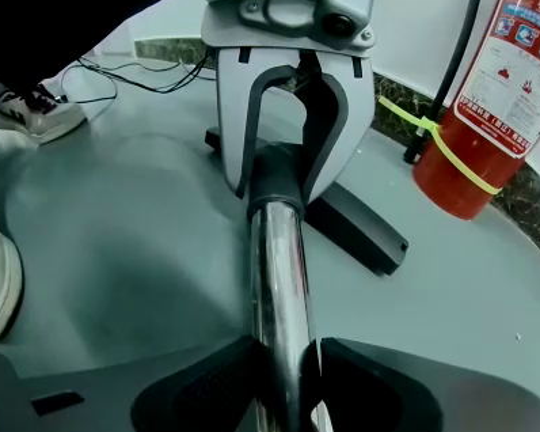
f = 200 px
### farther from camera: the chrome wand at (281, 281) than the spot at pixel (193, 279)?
no

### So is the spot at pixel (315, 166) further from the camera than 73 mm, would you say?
yes

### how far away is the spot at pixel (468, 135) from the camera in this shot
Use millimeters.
180 mm

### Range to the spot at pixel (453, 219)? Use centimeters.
22.9 cm

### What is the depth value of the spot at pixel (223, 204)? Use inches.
8.5 in

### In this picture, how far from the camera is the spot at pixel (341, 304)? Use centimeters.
15.3 cm

